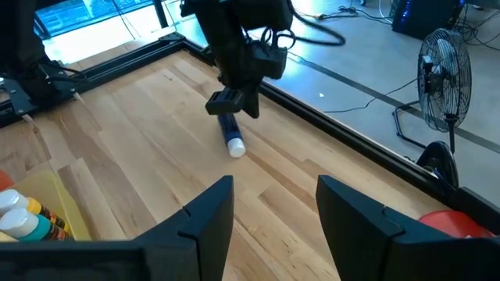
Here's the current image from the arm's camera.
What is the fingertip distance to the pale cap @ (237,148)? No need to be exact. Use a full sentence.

The gap between the jaw tips and the pale cap @ (237,148) is about 33 cm.

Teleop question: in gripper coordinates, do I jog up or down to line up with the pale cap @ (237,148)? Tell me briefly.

It's down in the gripper's frame.

